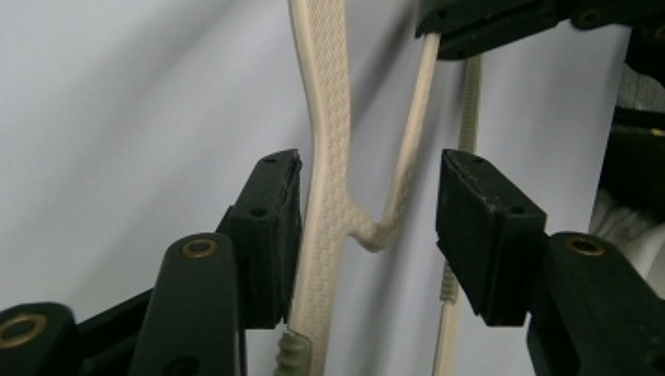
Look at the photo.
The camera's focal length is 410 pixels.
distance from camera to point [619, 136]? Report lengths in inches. 13.1 inches.
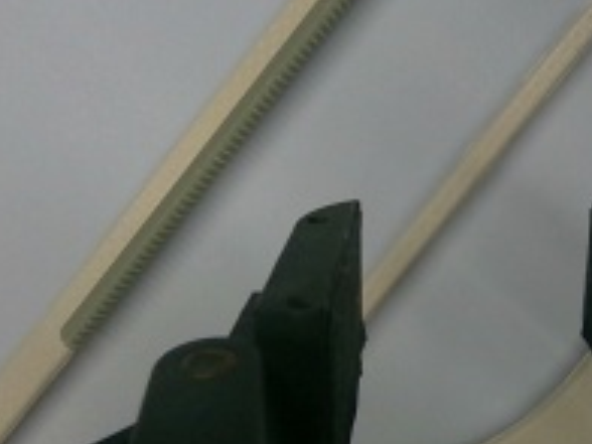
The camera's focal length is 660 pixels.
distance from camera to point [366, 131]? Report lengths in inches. 6.4 inches.
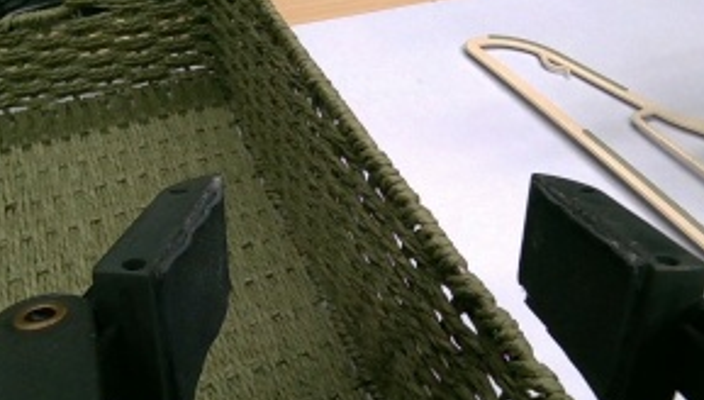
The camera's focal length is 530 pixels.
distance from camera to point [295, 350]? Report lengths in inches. 9.8 inches.
